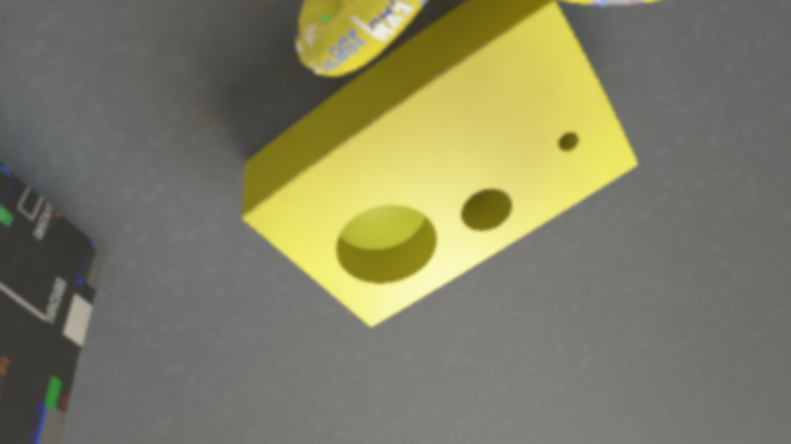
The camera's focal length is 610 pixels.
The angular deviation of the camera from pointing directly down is 39 deg.
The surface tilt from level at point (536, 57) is 0 deg.
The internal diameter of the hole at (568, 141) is 0.7 centimetres.
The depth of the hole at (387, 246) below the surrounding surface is 1.7 centimetres.
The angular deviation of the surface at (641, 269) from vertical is 90 deg.
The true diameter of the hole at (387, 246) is 3.1 centimetres.
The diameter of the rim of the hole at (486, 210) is 1.6 centimetres.
